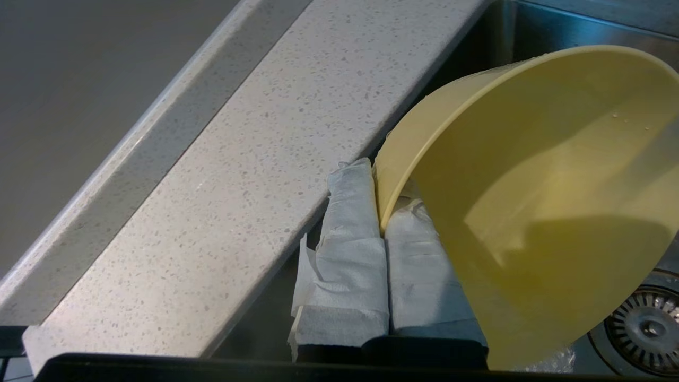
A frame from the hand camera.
Q: How far does the camera sit from the point at [73, 291]? A rough figure will do.
A: Judging by eye, the point at [73, 291] is 306 mm from the camera.
Q: Guess how far the point at [510, 16] is from the lens. A rough figure will do.
A: The camera is separated from the point at [510, 16] by 312 mm.
Q: I'd like the distance from the camera to the point at [112, 245]. A rough figure will do.
A: The camera is separated from the point at [112, 245] by 311 mm.
Q: Between the point at [112, 245] and the point at [73, 291], how far is it? A rough figure will do.
A: The direct distance between the point at [73, 291] and the point at [112, 245] works out to 52 mm.
